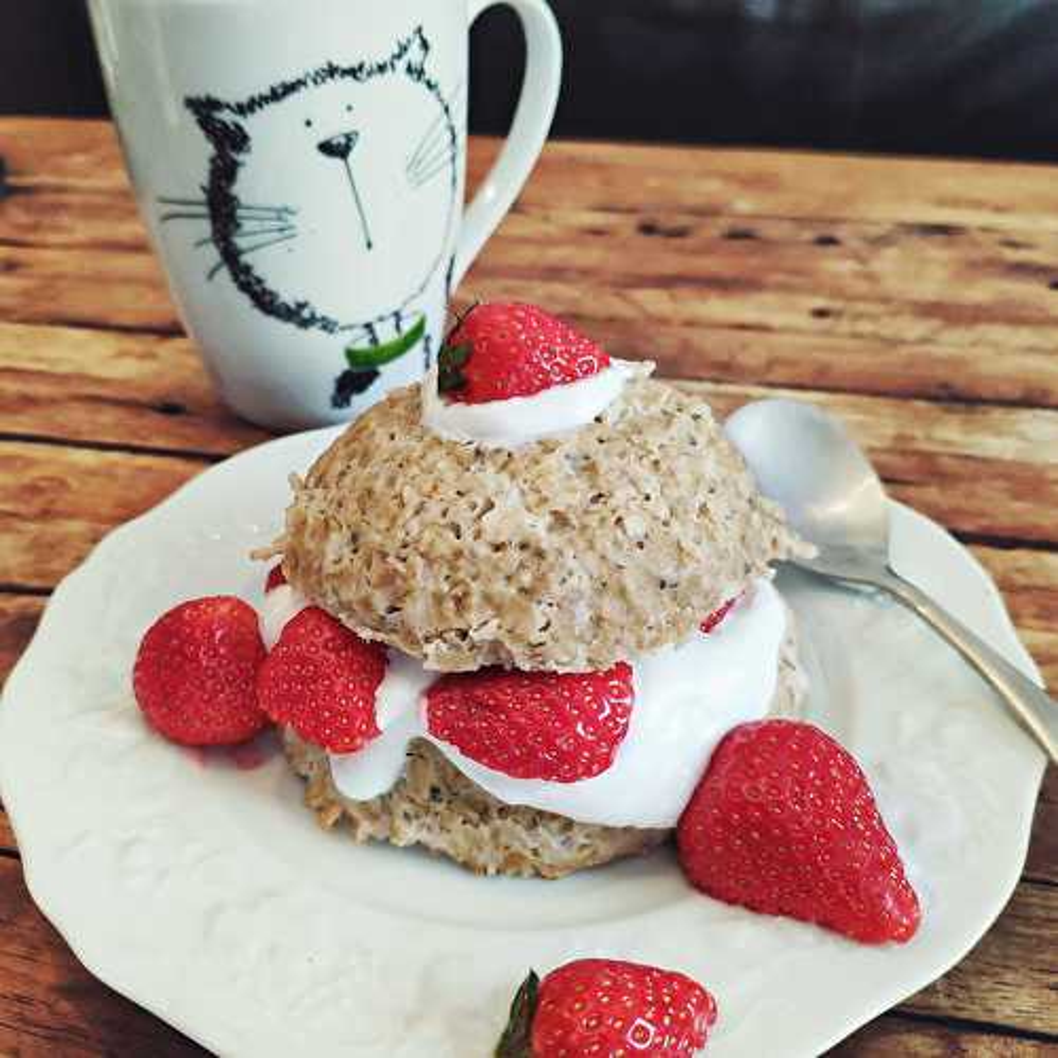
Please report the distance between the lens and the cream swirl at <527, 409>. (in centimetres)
It's 33.8 centimetres away.
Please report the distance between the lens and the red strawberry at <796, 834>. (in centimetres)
It's 31.8 centimetres away.
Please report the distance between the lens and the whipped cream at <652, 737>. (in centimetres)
It's 33.6 centimetres away.
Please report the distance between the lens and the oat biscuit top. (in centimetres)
It's 32.7 centimetres away.
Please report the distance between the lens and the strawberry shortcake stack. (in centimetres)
It's 32.5 centimetres away.
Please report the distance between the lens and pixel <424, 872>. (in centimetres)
It's 34.0 centimetres away.
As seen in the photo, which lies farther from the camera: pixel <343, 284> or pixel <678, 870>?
Pixel <343, 284> is further away.
